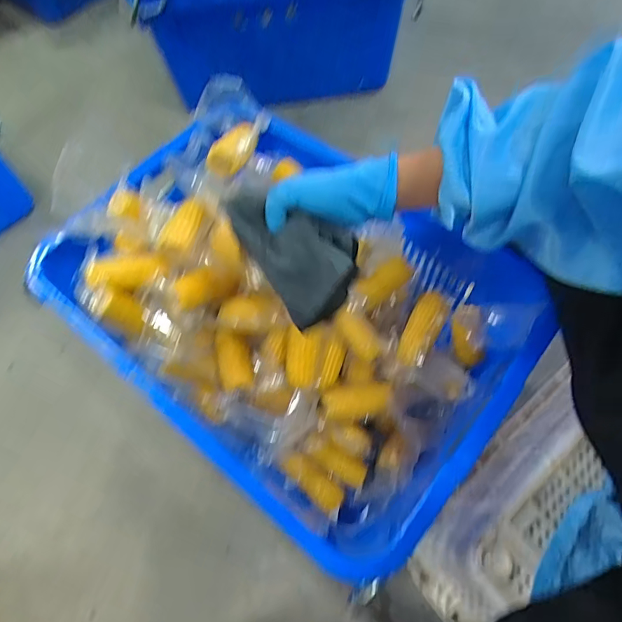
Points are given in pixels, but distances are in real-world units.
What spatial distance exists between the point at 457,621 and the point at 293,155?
721mm

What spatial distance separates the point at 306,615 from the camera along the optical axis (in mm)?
663

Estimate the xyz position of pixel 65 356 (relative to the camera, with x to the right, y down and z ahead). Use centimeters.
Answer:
(-49.2, 9.0, 88.6)

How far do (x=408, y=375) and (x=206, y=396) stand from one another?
0.311 metres

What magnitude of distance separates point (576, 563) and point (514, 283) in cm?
35.2

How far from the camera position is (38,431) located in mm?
816

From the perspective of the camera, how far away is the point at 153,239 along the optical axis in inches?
24.22

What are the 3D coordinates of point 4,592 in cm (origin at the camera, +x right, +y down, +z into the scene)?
(-47.5, 43.6, 68.6)

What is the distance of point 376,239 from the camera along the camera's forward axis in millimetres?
631

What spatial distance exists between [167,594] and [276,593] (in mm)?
164

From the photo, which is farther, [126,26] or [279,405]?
[126,26]

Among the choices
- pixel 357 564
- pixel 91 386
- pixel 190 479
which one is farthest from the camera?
pixel 91 386

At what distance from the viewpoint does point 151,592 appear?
67.2cm

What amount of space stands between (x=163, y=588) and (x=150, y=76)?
3.481ft

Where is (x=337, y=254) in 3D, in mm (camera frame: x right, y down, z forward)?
(26, -55, 434)

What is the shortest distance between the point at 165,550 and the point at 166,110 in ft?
3.230

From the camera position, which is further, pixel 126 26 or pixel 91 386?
pixel 126 26

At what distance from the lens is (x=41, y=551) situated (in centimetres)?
70.8

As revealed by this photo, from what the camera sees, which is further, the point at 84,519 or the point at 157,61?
the point at 157,61

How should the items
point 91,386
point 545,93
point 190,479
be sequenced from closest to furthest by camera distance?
point 545,93 → point 190,479 → point 91,386

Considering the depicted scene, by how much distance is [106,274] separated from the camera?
1.965 feet

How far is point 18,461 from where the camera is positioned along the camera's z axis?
2.591 feet

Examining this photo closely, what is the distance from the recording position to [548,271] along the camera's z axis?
1.407 feet
